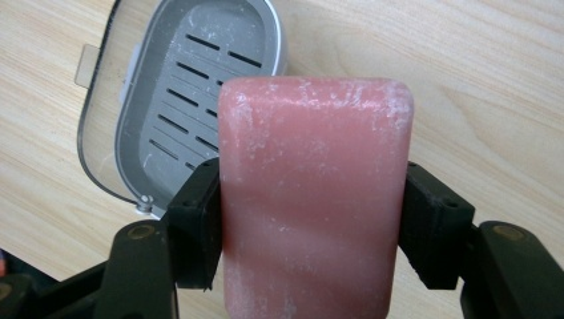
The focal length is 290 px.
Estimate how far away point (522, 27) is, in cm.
16.0
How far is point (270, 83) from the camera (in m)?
0.072
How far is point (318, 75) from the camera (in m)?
0.180
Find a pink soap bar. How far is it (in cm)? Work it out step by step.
Pixel: (315, 132)
Edges: (222, 198), (402, 198)
Span in the image = 402 - 222 = 180 px
True span ≈ 4.8 cm
Distance = focal length · true span / span in the image = 290 · 4.8 / 180 = 7.7 cm
